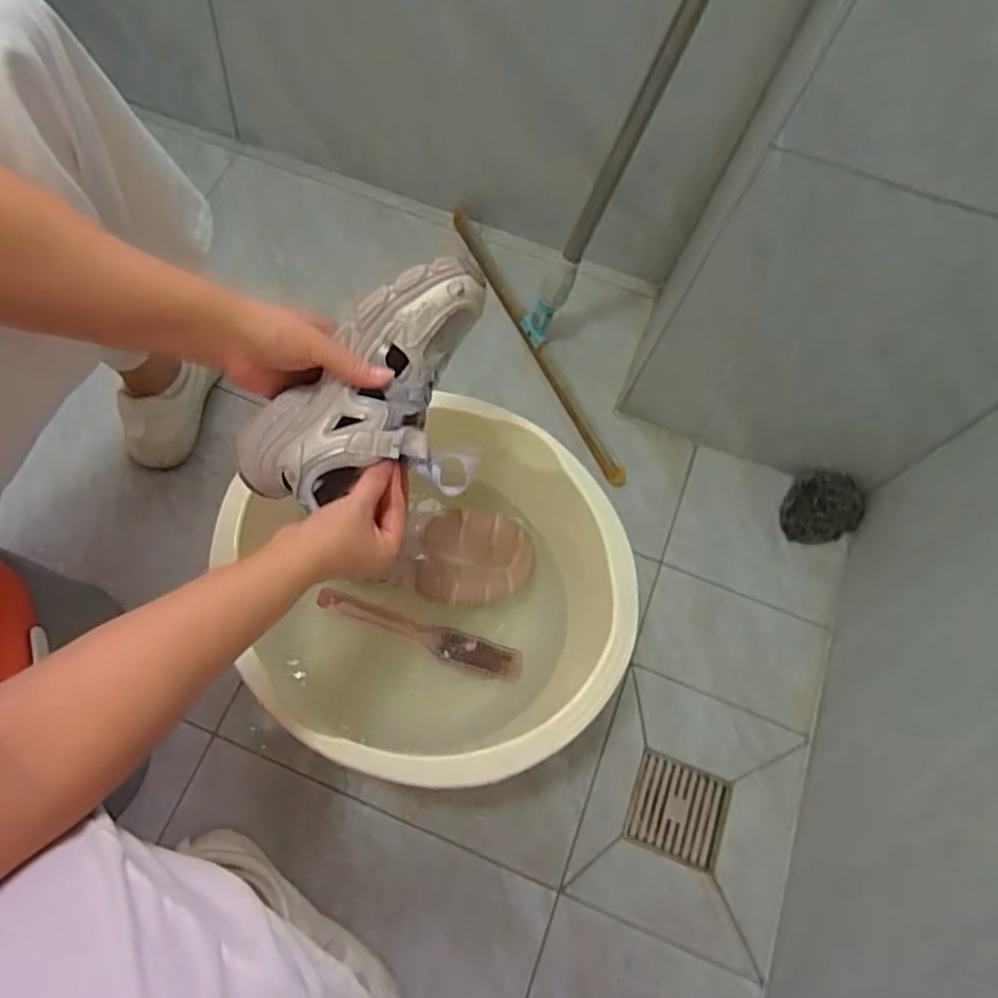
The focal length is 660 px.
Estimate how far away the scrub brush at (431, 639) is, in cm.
70.8
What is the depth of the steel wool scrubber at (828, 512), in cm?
81.5
